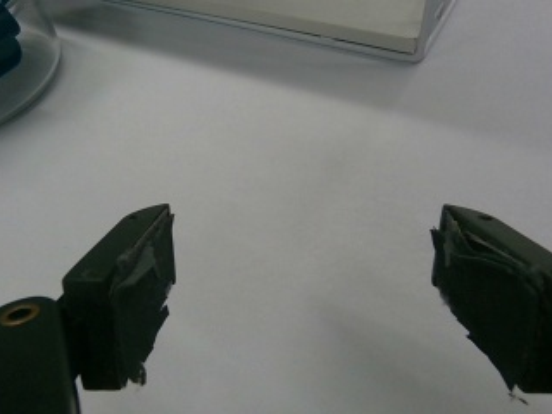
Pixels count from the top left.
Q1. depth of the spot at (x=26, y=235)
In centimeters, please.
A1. 19.3cm or so.

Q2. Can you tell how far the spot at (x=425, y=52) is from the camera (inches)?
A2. Estimated at 8.7in.

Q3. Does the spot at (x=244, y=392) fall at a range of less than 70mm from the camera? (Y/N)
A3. N

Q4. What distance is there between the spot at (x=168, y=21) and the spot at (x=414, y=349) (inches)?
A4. Roughly 11.1in in a straight line.

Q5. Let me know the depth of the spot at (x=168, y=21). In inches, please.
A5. 11.3in.

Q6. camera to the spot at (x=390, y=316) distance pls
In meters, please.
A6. 0.146m or so.

